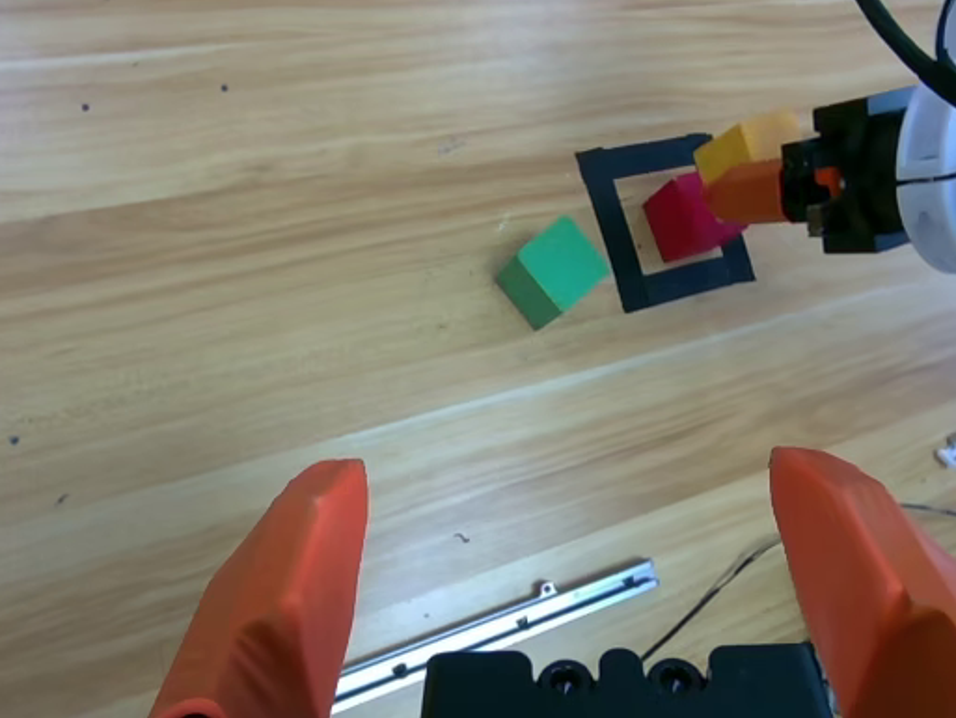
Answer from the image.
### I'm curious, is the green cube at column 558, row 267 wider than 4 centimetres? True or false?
true

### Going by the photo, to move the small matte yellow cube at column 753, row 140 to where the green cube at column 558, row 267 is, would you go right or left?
left

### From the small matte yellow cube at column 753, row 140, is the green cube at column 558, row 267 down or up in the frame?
down

